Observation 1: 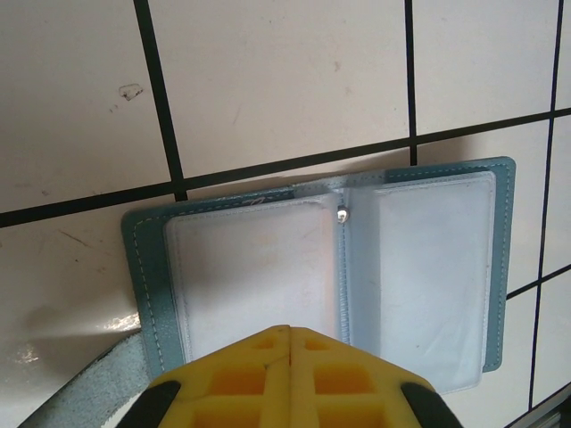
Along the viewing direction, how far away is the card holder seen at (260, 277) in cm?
Somewhere near 12.2 cm.
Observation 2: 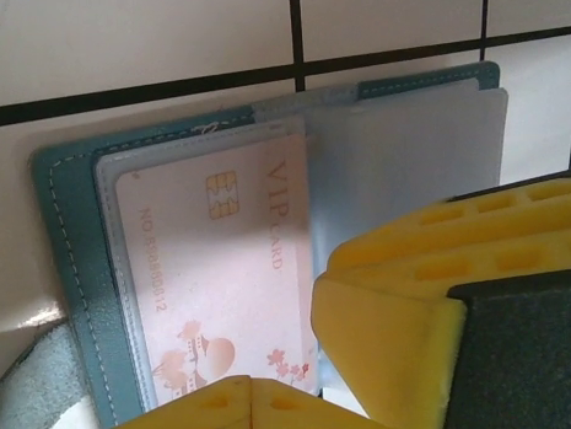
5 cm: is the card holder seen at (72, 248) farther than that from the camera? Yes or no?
yes
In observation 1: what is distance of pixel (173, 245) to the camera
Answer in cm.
Looks like 11.3 cm.
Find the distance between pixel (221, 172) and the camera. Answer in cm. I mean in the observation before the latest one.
11.9 cm from the camera.
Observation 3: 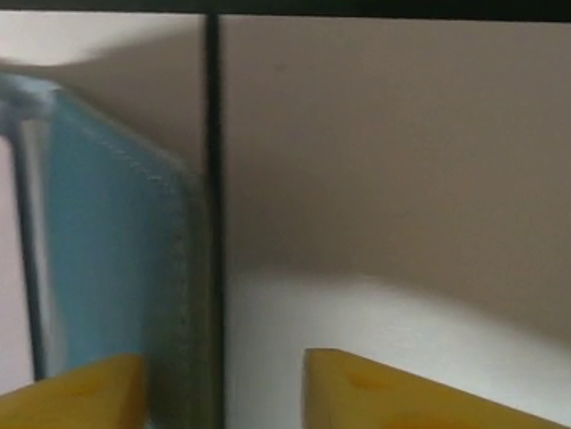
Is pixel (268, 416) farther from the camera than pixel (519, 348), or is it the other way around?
I think pixel (268, 416).
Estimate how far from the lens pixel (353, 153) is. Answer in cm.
10.8 cm from the camera.
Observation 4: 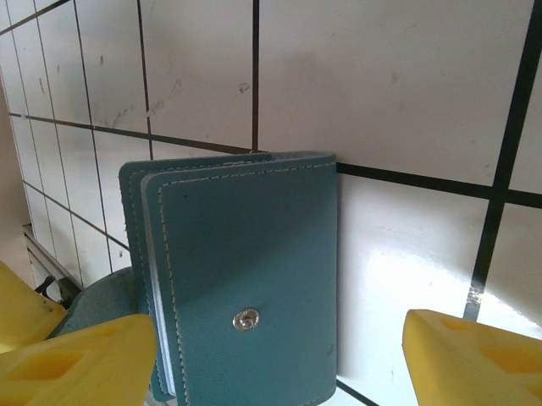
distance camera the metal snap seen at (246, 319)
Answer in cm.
The depth is 11.9 cm.
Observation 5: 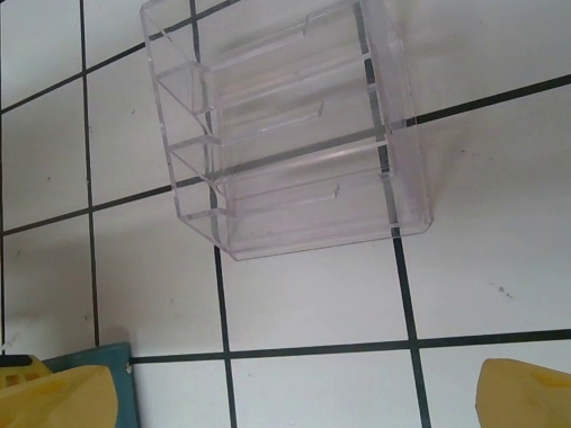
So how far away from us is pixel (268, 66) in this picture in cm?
Maybe 24.5 cm.
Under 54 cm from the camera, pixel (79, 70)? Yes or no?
yes
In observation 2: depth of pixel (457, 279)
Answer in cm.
That's 8.3 cm.
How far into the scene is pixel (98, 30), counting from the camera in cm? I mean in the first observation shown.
Estimated at 9.7 cm.
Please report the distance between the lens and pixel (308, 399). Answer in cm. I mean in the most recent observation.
21.4 cm or so.
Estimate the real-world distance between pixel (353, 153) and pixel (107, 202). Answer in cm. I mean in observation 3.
I'd say 4.2 cm.
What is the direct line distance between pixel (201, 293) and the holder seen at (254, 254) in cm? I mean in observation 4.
Approximately 2.2 cm.
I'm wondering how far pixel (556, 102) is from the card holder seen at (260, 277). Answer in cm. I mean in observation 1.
18.8 cm
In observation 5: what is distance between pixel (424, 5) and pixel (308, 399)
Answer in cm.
About 19.6 cm.
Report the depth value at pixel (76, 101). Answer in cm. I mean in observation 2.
Looks like 10.3 cm.
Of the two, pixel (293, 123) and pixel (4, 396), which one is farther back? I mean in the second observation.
Pixel (293, 123) is the farther one.
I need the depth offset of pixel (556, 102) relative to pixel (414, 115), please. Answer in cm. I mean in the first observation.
Around 3.9 cm deeper.
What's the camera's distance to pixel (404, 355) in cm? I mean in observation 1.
Depth: 14.9 cm.
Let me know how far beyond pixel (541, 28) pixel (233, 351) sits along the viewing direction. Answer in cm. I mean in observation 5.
I'd say 5.0 cm.
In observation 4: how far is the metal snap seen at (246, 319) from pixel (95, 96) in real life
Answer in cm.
About 23.8 cm.
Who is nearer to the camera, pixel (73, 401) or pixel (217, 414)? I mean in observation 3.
Pixel (73, 401) is nearer the lens.
